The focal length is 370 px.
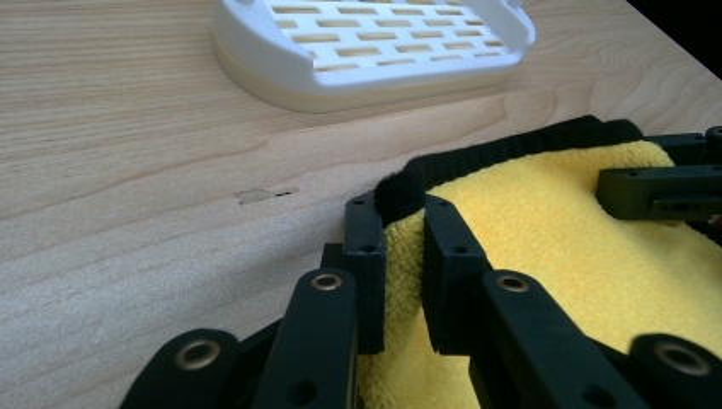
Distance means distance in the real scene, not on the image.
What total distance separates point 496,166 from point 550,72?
0.441ft

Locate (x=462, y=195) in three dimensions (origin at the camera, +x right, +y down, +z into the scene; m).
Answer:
(0.035, -0.003, 0.127)

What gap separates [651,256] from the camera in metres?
0.15

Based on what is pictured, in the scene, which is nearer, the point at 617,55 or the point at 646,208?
the point at 646,208

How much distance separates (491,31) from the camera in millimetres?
209

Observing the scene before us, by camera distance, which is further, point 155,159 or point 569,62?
point 569,62

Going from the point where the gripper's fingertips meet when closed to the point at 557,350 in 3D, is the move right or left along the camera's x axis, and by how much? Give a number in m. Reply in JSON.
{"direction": "right", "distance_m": 0.018}

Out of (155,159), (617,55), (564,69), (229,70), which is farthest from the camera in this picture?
(617,55)

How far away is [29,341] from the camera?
0.08 metres

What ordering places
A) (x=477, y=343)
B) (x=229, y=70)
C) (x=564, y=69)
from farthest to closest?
(x=564, y=69), (x=229, y=70), (x=477, y=343)

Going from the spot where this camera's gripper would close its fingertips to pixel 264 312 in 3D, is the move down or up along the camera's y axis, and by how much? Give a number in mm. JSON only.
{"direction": "down", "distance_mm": 27}

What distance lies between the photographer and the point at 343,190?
12.9 centimetres

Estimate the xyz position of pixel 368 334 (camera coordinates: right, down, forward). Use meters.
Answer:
(0.001, 0.027, 0.077)

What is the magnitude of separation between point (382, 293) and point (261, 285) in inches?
1.58

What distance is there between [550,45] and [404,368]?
10.52 inches

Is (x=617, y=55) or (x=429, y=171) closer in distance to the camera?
(x=429, y=171)

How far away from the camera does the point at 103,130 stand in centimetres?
11.0

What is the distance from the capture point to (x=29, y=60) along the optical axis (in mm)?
114

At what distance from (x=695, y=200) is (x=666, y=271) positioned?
1.21 inches

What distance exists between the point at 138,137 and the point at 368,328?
0.09m

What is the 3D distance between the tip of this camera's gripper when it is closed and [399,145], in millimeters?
47

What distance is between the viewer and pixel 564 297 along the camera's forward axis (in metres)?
0.11

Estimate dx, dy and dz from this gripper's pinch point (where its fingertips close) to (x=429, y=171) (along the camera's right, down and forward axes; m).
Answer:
(0.013, -0.013, 0.013)

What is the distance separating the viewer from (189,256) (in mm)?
99

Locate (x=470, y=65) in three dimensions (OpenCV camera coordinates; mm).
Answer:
(52, -67, 177)

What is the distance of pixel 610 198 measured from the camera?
0.499 ft

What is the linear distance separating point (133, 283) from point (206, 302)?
0.02 meters
